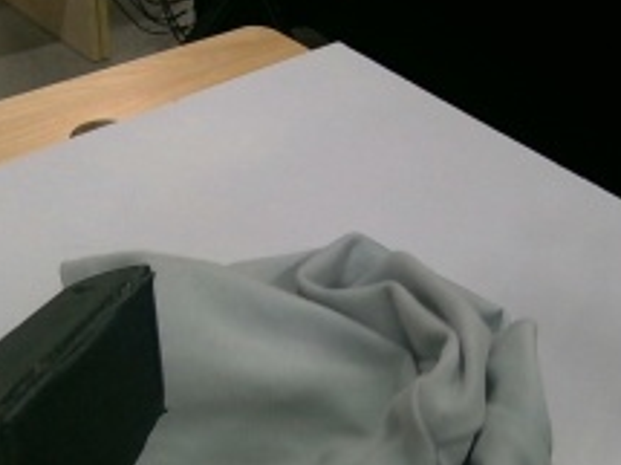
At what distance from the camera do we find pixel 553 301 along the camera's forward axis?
0.39 m

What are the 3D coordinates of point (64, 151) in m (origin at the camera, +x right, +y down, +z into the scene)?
(-0.161, -0.053, 0.432)

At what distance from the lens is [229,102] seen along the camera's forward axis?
0.51 metres

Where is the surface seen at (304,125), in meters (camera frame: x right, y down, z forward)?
(-0.003, -0.084, 0.500)

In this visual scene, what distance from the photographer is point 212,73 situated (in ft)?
1.87

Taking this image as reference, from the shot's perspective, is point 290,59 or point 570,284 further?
point 290,59

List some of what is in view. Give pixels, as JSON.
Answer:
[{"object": "cloth", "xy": [356, 388]}]

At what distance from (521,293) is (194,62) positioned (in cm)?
35.7

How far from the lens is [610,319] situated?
1.254 feet

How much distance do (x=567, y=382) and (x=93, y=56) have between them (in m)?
1.61

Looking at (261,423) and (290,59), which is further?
(290,59)

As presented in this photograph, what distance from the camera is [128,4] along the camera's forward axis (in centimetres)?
188.5

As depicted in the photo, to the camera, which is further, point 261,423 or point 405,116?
point 405,116

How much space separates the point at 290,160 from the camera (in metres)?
0.46

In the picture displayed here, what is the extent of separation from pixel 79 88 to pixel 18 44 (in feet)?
4.54

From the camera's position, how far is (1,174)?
0.41 meters

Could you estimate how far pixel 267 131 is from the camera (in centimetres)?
48.5

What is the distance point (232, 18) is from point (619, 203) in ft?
3.00
